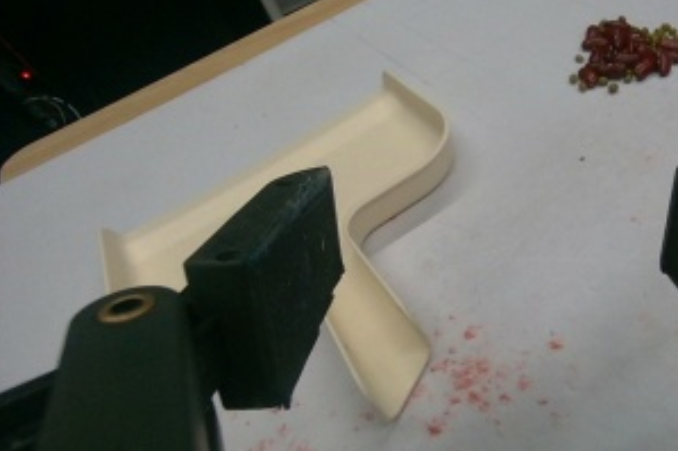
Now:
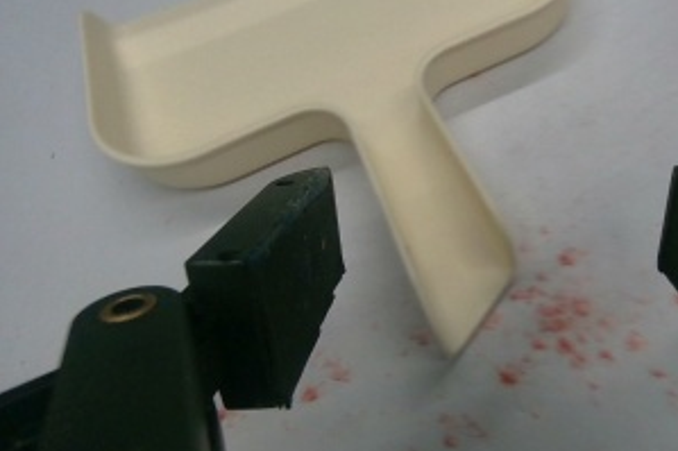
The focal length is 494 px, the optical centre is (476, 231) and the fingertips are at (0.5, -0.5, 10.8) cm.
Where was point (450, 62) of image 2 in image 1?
[370, 212]
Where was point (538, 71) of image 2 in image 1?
[438, 206]
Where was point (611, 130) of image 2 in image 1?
[492, 236]
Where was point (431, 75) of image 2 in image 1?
[357, 225]
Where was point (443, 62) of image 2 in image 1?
[364, 213]
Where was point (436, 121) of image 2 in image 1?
[362, 258]
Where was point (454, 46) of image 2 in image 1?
[371, 200]
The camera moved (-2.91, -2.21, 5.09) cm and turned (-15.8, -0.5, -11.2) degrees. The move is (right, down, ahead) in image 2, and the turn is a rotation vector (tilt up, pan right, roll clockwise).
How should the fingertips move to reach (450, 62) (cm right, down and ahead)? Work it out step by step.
In image 1: (370, 212)
Lens distortion: small
Without the rotation = (370, 212) rotated by (15.8, 0.5, 11.2) degrees = (388, 50)
Shift in x = 388 − 450 = -62 px
Pixels from centre = 388 − 476 = -88 px
Depth = (focal length × move right − pixels from centre × move ahead) / shift = (494 × (-2.91) − (-88) × 5.09) / (-62) = (-1437.54 − (-447.92)) / (-62) = -989.62 / (-62) = 16.0 cm
Right of the camera = (x − centre x) × depth / focal length = (450 − 476) × 16.0 / 494 = -0.8 cm
Down from the camera = (y − centre y) × depth / focal length = (62 − 231) × 16.0 / 494 = -5.5 cm
Offset = (right, down, depth) − fingertips = (-0.8, -5.5, 16.0) − (0.5, -0.5, 10.8) = (-1.3, -5.0, 5.2) cm
Between the fingers? no
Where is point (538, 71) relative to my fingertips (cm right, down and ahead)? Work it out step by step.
In image 1: (438, 206)
Lens distortion: small
Without the rotation = (438, 206) rotated by (15.8, 0.5, 11.2) degrees = (460, 58)
Shift in x = 460 − 538 = -78 px
Pixels from centre = 460 − 476 = -16 px
Depth = (focal length × move right − pixels from centre × move ahead) / shift = (494 × (-2.91) − (-16) × 5.09) / (-78) = (-1437.54 − (-81.44)) / (-78) = -1356.1 / (-78) = 17.4 cm
Right of the camera = (x − centre x) × depth / focal length = (538 − 476) × 17.4 / 494 = 2.2 cm
Down from the camera = (y − centre y) × depth / focal length = (71 − 231) × 17.4 / 494 = -5.6 cm
Offset = (right, down, depth) − fingertips = (2.2, -5.6, 17.4) − (0.5, -0.5, 10.8) = (1.7, -5.1, 6.6) cm
Between the fingers? no
